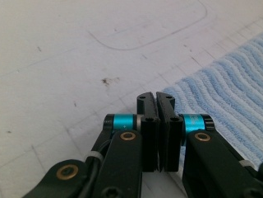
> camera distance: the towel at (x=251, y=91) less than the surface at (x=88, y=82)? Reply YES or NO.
NO.
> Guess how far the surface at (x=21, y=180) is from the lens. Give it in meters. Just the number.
0.09
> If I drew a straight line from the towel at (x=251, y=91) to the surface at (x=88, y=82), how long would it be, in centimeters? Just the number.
13
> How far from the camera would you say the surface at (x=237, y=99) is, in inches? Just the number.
6
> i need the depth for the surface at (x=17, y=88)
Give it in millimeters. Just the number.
117
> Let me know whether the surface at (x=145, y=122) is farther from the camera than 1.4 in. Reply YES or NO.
YES.
